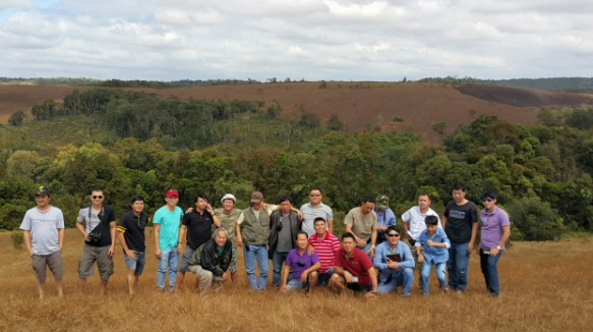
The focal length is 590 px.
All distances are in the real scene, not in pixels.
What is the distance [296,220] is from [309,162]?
46732mm

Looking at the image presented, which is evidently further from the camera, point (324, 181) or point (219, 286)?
point (324, 181)

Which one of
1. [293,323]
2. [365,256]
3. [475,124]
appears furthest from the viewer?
[475,124]

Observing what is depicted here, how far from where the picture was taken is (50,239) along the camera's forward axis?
8690 mm

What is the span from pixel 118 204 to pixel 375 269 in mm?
49046

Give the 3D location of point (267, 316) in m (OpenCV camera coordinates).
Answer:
(-0.36, 1.81, 7.11)

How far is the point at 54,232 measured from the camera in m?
8.70

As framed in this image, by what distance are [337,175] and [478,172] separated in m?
12.2

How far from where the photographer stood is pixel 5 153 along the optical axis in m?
70.5

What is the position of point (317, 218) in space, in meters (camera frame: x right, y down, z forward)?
(0.32, 0.80, 8.99)

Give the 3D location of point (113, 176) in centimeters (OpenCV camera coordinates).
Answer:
(-1791, 105, 5742)

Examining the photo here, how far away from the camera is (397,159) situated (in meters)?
59.1

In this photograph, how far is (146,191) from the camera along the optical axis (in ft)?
189

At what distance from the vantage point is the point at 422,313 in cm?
758

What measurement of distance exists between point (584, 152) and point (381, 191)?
772 inches

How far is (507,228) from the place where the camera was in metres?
8.83

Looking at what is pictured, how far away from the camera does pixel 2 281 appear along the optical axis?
16393 millimetres

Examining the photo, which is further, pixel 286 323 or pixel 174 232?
pixel 174 232

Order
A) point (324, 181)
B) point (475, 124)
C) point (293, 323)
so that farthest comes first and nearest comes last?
point (475, 124) → point (324, 181) → point (293, 323)

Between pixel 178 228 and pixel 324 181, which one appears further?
pixel 324 181

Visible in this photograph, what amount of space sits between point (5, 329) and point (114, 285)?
437 centimetres

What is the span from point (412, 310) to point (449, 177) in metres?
41.8

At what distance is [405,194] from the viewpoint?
5255cm
